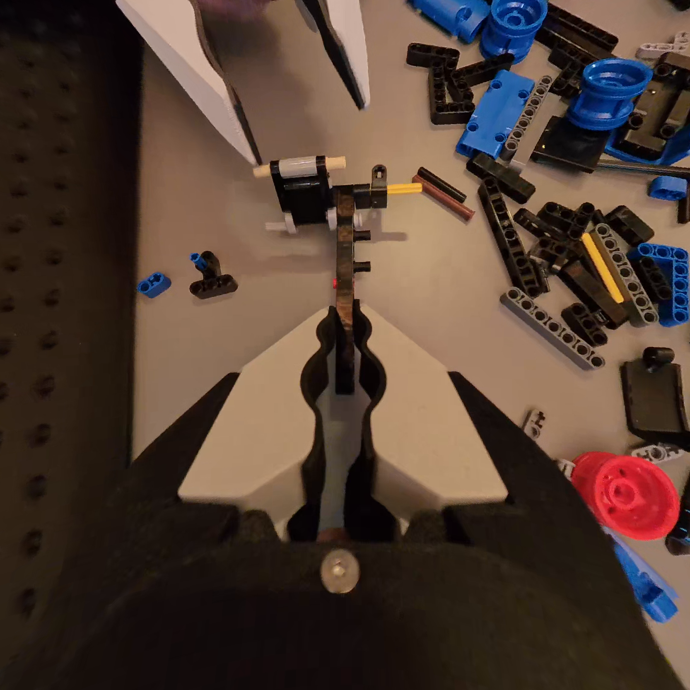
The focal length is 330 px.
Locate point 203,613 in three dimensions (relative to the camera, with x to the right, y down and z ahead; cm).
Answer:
(-1.9, 3.6, 4.5)

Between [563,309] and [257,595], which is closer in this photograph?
[257,595]

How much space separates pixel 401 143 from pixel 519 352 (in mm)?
136

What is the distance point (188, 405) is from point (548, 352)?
182mm

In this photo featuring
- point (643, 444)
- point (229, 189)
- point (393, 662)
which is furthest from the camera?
point (229, 189)

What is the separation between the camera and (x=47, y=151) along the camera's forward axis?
0.591ft

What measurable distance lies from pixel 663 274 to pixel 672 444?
0.273 feet

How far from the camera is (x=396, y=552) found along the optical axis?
52mm

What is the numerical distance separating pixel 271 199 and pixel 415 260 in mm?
91

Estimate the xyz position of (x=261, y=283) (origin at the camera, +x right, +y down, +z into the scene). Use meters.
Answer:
(-0.046, -0.034, 0.182)

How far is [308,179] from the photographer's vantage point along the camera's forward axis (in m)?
0.15

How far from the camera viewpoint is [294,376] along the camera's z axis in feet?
0.30

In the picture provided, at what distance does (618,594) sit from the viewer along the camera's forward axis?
0.05 metres

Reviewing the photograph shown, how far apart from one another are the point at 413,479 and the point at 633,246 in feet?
0.62

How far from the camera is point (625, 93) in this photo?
0.16 m

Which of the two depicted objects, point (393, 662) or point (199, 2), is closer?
point (393, 662)

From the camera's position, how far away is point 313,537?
0.15m

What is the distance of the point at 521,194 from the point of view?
17.8 centimetres

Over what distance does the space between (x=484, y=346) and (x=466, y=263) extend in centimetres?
4.6

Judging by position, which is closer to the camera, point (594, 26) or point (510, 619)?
point (510, 619)

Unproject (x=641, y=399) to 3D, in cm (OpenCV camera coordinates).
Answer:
(13.7, 2.5, 15.6)

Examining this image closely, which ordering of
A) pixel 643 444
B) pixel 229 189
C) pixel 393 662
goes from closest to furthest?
pixel 393 662 → pixel 643 444 → pixel 229 189

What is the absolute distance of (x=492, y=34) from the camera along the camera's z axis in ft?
0.64
